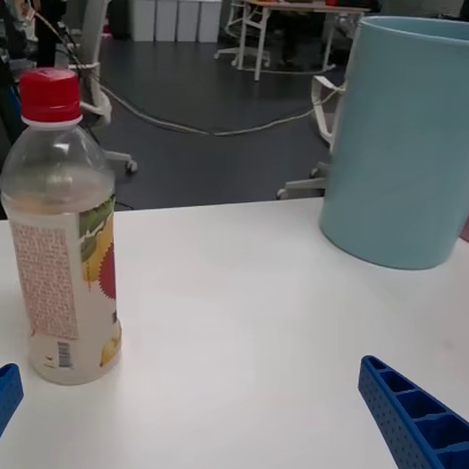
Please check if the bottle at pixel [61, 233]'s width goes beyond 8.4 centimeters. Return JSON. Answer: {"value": false}
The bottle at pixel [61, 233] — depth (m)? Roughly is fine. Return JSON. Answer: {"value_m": 0.26}
